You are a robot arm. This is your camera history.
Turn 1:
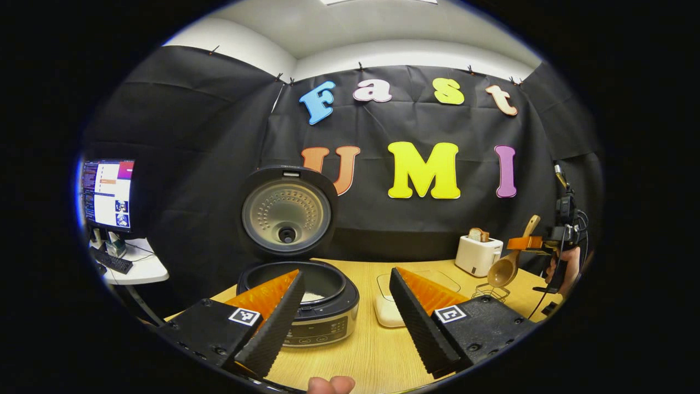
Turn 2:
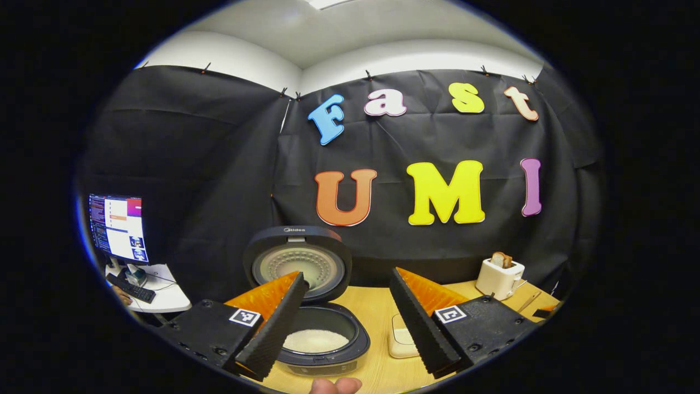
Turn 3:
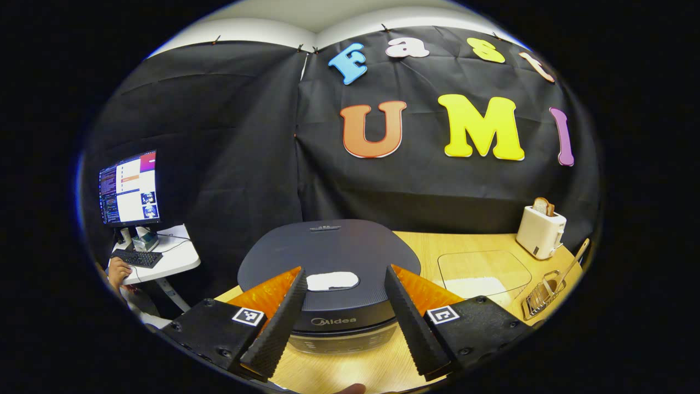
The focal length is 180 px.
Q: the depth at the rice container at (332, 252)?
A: That's 7.1 in.
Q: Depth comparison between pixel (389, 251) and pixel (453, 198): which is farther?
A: Pixel (453, 198) lies farther out.
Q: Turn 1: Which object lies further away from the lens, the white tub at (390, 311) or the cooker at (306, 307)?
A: Probably the white tub.
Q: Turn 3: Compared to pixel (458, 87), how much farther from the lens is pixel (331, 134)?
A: It's 12.1 in deeper.
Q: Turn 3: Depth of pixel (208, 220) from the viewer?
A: It's about 24.7 in away.
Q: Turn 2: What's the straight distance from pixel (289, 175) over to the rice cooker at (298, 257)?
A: approx 26.0 in
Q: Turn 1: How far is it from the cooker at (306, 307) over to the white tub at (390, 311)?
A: About 7.7 in apart.
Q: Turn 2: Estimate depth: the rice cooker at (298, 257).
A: Estimated at 11.8 in.
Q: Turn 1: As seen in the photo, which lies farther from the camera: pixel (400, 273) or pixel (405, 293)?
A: It would be pixel (400, 273).
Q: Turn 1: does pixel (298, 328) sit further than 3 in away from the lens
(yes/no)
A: yes
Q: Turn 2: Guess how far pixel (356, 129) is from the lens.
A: 31.6 in or so.
